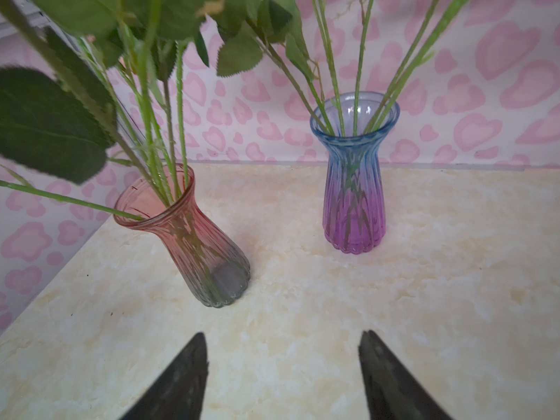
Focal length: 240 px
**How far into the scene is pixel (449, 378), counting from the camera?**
It's roughly 0.272 m from the lens.

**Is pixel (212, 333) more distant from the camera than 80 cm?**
no

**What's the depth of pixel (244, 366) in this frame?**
The depth is 0.333 m.

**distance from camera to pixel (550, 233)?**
About 0.349 m from the camera.

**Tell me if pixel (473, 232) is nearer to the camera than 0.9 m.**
yes

